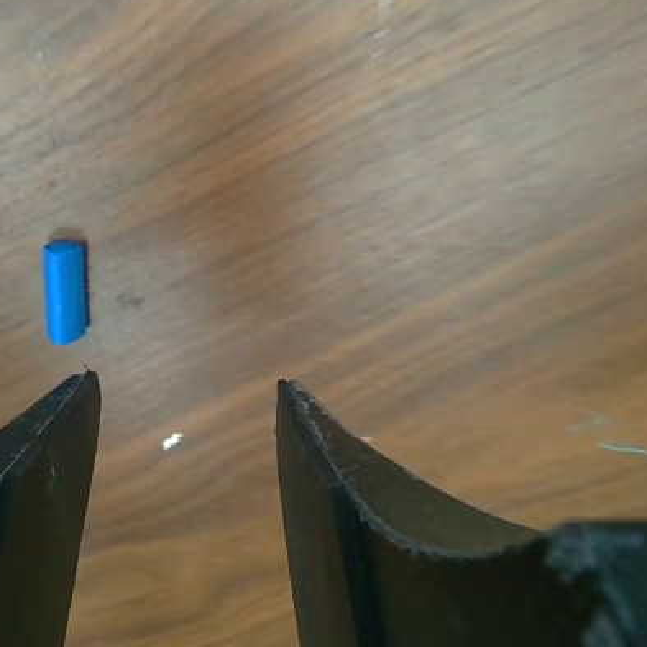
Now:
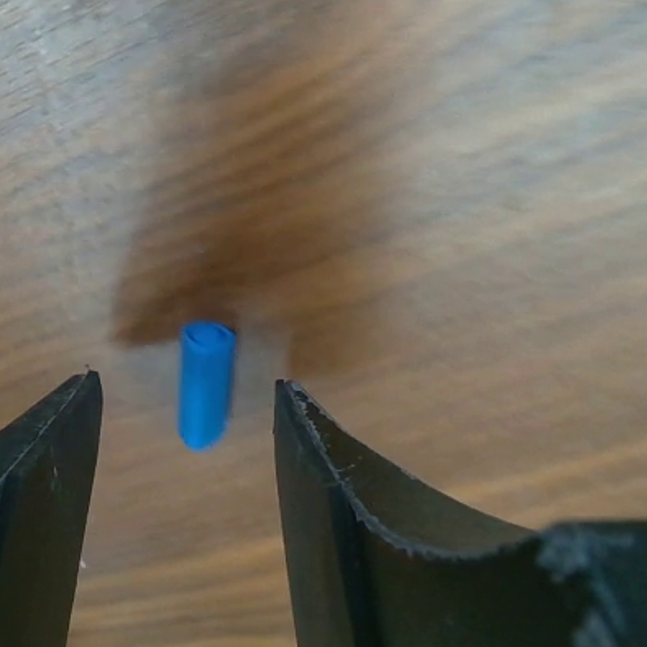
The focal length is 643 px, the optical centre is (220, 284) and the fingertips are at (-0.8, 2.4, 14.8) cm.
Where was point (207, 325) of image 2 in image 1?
[64, 242]
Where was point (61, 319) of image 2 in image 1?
out of view
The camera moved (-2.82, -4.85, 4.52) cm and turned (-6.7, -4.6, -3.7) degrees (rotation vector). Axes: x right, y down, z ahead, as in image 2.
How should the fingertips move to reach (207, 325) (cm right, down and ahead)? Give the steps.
In image 1: (64, 242)
Lens distortion: small
Corrected for the turn = (64, 242) rotated by (6.7, 4.6, 3.7) degrees = (121, 158)
Disparity in y = 158 - 325 = -167 px
Pixels from centre = 158 - 284 = -126 px
Depth = (focal length × move down - pixels from centre × move ahead) / disparity = (643 × (-4.85) - (-126) × 4.52) / (-167) = (-3118.55 - (-569.52)) / (-167) = -2549.03 / (-167) = 15.3 cm
Right of the camera = (x - centre x) × depth / focal length = (207 - 220) × 15.3 / 643 = -0.3 cm
Down from the camera = (y - centre y) × depth / focal length = (325 - 284) × 15.3 / 643 = 1.0 cm
Offset = (right, down, depth) - fingertips = (-0.3, 1.0, 15.3) - (-0.8, 2.4, 14.8) = (0.5, -1.4, 0.5) cm
Between the fingers? maybe
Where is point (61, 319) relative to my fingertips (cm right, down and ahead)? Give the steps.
In image 1: out of view, so can't triangulate
Estimated depth ≈ 16.0 cm
Right of the camera = (x - centre x) × depth / focal length = (61 - 220) × 16.0 / 643 = -4.0 cm
Down from the camera = (y - centre y) × depth / focal length = (319 - 284) × 16.0 / 643 = 0.9 cm
Offset = (right, down, depth) - fingertips = (-4.0, 0.9, 16.0) - (-0.8, 2.4, 14.8) = (-3.2, -1.5, 1.2) cm
Between the fingers? no
